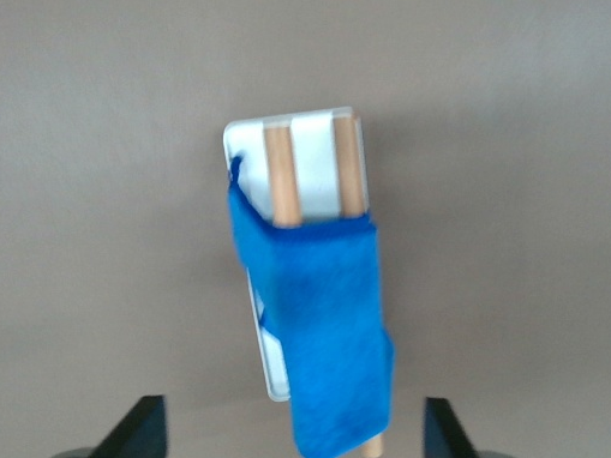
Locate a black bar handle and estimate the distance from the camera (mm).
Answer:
There isn't a black bar handle in this view.
How far off is pixel (201, 249) from pixel (277, 19)?
Answer:
188 millimeters or so.
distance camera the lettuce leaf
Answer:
I can't tell, because I don't see any lettuce leaf.
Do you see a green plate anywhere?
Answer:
No.
How far does pixel (309, 90) lie from the point of view of this shot?
Answer:
Somewhere near 369 millimeters.
Give the pixel coordinates of the towel.
Answer:
(321, 321)
